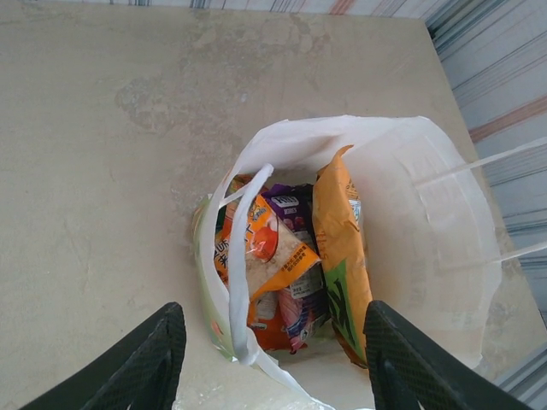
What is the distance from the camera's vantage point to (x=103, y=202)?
0.389 meters

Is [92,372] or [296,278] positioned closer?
[92,372]

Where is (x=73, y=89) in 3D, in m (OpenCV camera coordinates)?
(-0.242, -0.140, 0.407)

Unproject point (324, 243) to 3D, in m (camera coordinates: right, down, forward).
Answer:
(0.044, 0.034, 0.273)

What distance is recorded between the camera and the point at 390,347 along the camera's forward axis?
78 millimetres

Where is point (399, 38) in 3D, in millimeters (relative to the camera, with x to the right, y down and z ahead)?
(265, -338, 677)

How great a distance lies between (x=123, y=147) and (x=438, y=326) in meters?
0.388

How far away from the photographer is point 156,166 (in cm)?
42.4

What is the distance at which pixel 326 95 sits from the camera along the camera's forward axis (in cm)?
56.3

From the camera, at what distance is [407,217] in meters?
0.307

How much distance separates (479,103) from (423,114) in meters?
0.182

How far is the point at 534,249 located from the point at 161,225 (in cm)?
72.4

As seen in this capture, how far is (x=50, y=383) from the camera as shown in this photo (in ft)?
1.084

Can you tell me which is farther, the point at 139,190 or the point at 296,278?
the point at 139,190

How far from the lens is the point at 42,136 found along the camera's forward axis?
38.1 cm

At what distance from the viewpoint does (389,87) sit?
0.628m

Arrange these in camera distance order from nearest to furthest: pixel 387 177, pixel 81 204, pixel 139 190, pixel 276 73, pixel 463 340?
pixel 463 340 < pixel 387 177 < pixel 81 204 < pixel 139 190 < pixel 276 73

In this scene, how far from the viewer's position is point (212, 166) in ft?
1.485

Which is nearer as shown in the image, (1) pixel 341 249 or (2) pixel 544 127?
(1) pixel 341 249

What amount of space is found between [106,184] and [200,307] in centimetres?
18.5

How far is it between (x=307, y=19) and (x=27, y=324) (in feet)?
1.981

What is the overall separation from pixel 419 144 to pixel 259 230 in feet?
0.490

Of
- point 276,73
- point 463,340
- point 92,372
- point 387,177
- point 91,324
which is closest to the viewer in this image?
point 92,372
